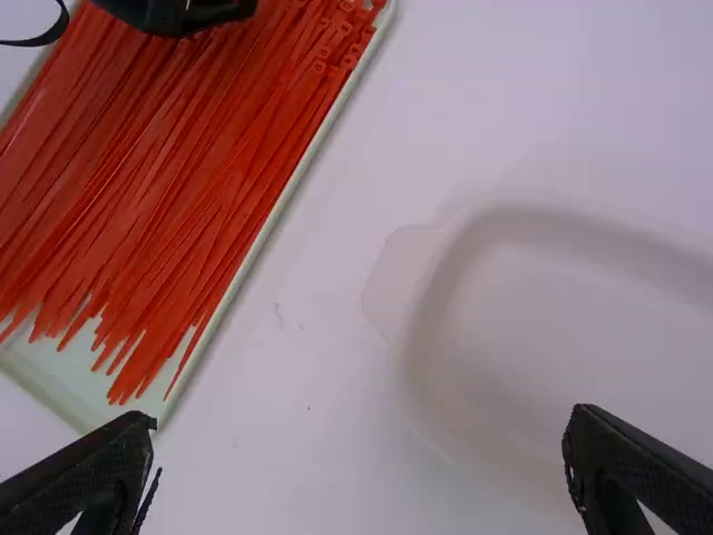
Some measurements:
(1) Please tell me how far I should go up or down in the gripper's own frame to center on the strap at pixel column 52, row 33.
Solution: up by 3.7 inches
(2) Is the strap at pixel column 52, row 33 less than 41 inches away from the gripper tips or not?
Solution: yep
